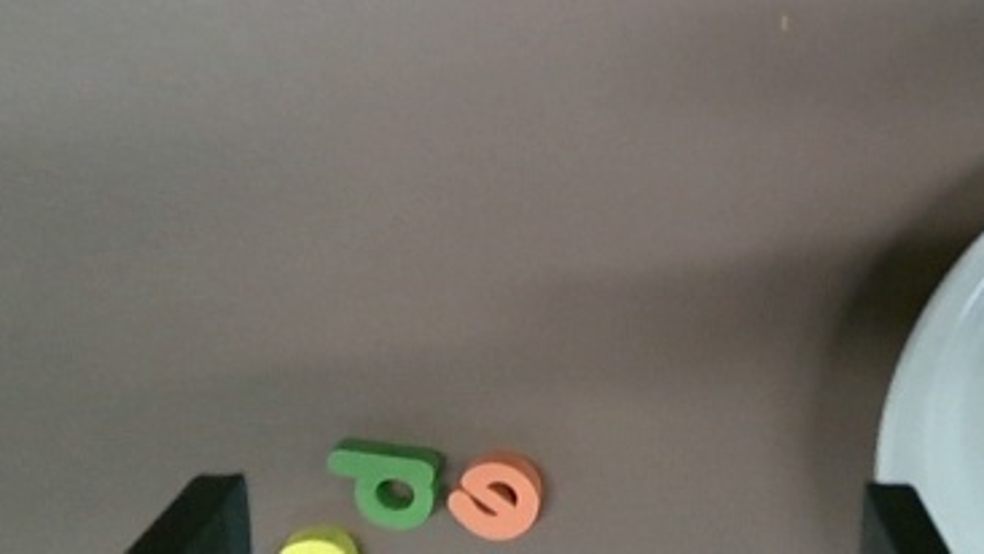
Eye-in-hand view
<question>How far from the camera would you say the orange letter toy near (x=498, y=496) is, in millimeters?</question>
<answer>Approx. 311 mm.</answer>
